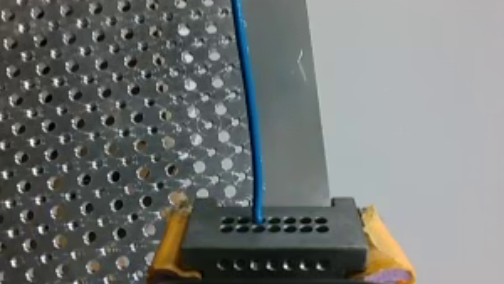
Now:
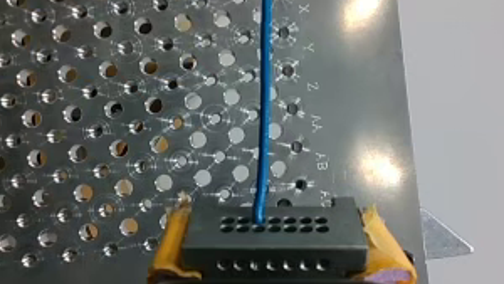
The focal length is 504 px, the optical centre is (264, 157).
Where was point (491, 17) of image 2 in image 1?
[397, 158]
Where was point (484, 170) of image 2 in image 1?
hidden
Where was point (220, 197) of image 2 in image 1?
out of view
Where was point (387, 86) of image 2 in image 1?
hidden
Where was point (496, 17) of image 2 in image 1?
[401, 158]
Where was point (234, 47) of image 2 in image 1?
[207, 187]
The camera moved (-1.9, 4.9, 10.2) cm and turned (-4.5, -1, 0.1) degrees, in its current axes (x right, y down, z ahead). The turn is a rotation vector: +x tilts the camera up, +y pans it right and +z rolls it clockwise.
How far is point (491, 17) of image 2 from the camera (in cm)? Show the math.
Match in image 1: (397, 158)
Lens distortion: small
With the camera's turn undone = (397, 158) rotated by (4.5, 1, -0.1) degrees = (407, 118)
Disparity in y = 118 - 17 = 101 px
Pixels from centre = 118 - 157 = -39 px
Depth = (focal length * move down - pixels from centre * move ahead) / disparity = (504 * 4.9 - (-39) * 10.2) / 101 = (2469.6 - (-397.8)) / 101 = 2867.4 / 101 = 28.4 cm
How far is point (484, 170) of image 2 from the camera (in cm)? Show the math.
Match in image 1: hidden, so can't triangulate
Depth by eye ≈ 29.2 cm
